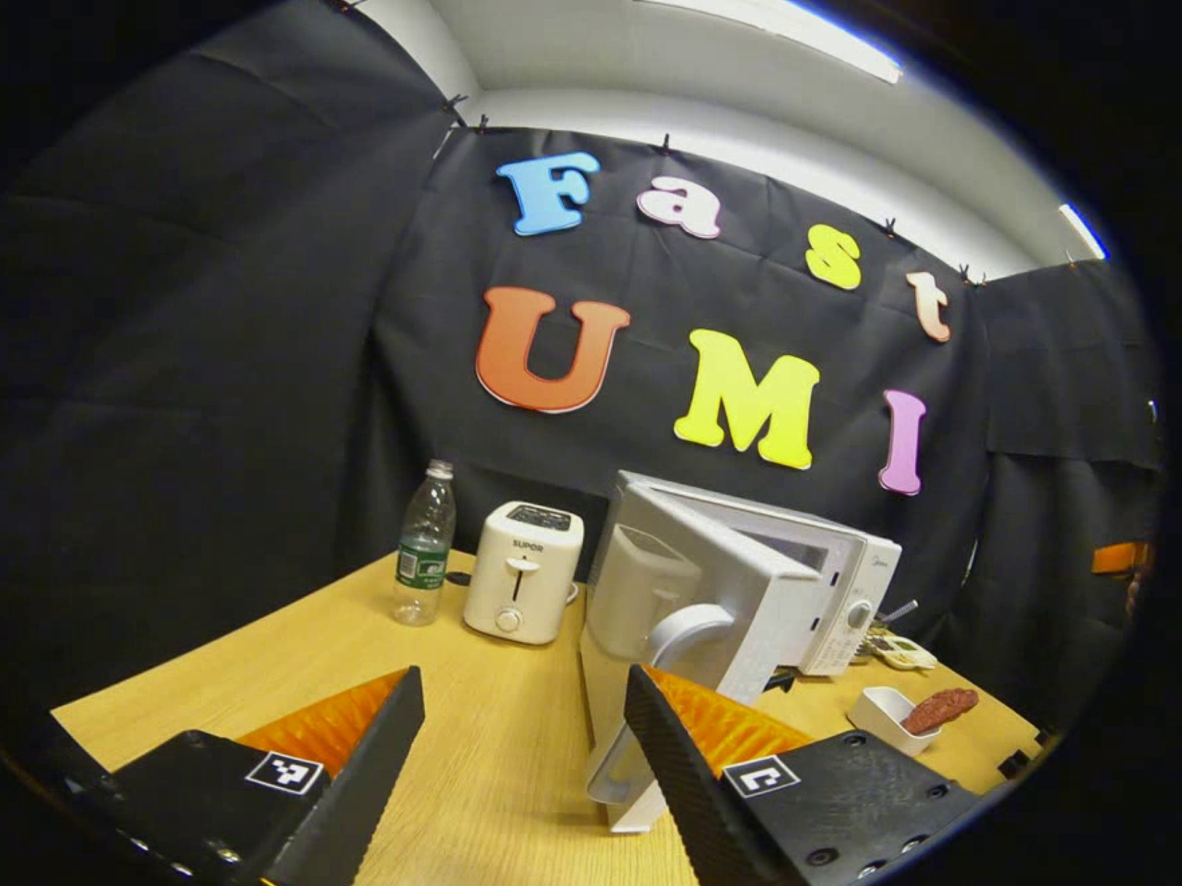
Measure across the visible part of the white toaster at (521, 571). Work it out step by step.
Real span: about 11.6 cm
Opposite edges: (474, 560), (572, 584)
Span in the image = sqrt((572 - 474)^2 + (584 - 560)^2) = 101 px
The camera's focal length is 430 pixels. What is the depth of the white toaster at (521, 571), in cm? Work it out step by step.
Distance from the camera = focal length * real span / span in the image = 430 * 11.6 / 101 = 49.4 cm
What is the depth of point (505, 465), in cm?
84.2
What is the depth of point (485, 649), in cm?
44.8
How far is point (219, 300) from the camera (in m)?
0.481
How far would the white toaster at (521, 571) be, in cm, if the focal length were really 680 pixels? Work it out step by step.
Distance from the camera = focal length * real span / span in the image = 680 * 11.6 / 101 = 78.1 cm
